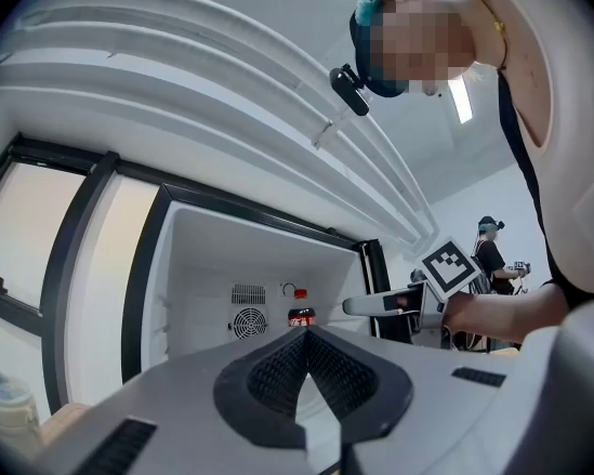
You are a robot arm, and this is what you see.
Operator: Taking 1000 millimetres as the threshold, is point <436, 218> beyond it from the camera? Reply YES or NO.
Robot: YES
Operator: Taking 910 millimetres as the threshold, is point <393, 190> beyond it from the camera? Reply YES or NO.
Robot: YES
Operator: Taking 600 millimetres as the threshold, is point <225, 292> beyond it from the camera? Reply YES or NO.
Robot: NO
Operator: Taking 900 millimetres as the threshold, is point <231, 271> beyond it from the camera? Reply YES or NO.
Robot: NO
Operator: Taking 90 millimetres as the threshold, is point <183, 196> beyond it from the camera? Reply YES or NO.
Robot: YES
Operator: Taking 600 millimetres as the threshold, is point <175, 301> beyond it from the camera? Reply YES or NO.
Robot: NO
